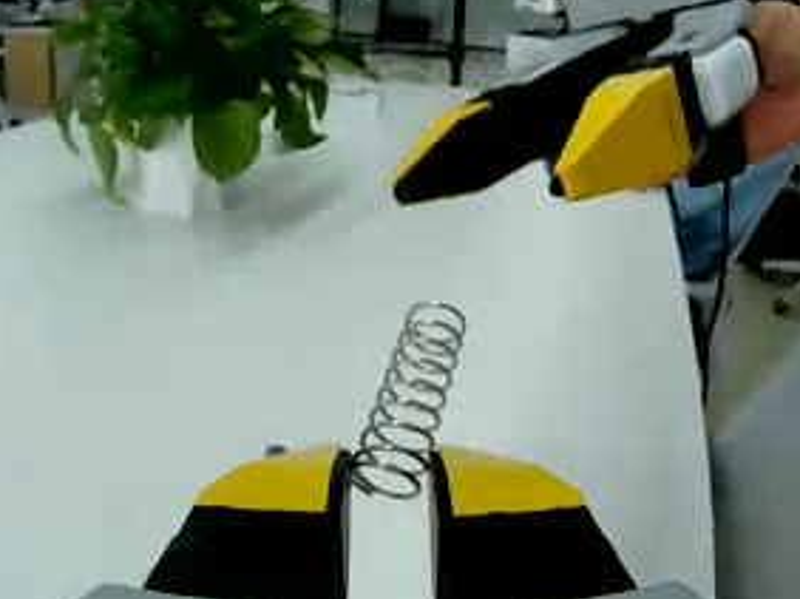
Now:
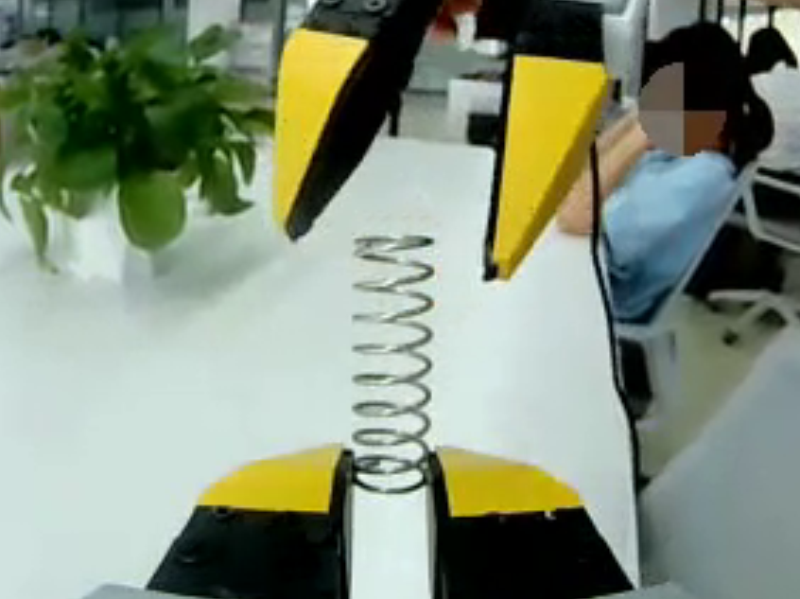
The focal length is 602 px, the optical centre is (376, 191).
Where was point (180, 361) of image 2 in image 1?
[250, 291]
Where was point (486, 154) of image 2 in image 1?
hidden
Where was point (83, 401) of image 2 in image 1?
[151, 328]
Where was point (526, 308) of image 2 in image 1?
[594, 252]
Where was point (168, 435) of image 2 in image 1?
[240, 362]
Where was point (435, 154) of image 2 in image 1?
hidden
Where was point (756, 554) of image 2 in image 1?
out of view
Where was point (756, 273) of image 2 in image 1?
out of view
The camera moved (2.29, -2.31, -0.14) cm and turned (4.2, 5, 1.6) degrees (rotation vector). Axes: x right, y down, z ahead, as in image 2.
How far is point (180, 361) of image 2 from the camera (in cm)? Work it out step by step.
In image 1: (250, 291)
Lens distortion: too large to triangulate
Depth ≈ 51.2 cm
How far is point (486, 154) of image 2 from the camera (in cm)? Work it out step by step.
In image 1: hidden, so can't triangulate
Depth ≈ 168.8 cm
